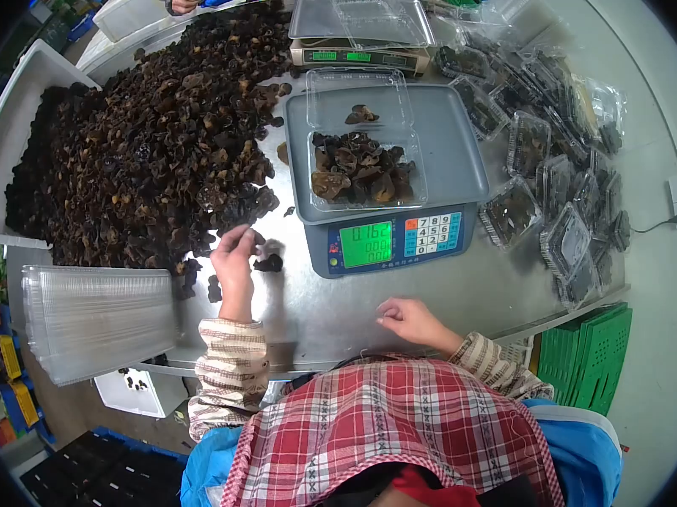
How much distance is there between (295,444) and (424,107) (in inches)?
20.79

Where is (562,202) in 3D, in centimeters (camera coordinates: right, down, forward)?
(61.0, -14.1, 50.1)

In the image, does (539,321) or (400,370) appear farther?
(539,321)

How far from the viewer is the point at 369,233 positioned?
17.51 inches

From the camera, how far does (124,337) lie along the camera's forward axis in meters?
0.32

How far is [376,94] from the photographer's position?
402 millimetres

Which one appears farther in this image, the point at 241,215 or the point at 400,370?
the point at 241,215

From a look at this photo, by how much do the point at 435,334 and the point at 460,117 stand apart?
0.40 m

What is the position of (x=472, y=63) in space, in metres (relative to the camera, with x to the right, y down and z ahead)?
(0.375, -0.533, 0.510)

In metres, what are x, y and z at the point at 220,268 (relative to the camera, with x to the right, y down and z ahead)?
(-0.179, 0.023, 0.367)

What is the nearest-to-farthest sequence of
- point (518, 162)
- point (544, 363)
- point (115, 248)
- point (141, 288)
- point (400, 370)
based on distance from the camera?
point (400, 370) < point (141, 288) < point (115, 248) < point (518, 162) < point (544, 363)

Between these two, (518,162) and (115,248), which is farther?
(518,162)

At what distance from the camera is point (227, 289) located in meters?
0.36

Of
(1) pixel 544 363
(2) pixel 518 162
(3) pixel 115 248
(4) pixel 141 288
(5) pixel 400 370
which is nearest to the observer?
(5) pixel 400 370

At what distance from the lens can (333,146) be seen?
1.179 ft

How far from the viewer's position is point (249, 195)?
500mm

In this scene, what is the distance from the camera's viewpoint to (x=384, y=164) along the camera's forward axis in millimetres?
360

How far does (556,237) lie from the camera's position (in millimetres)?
437

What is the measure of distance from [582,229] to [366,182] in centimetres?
59.4

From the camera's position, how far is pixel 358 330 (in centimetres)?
50.7

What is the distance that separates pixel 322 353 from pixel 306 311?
0.09 m

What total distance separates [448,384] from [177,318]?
53.3cm

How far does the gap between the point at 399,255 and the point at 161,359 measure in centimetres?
59.9
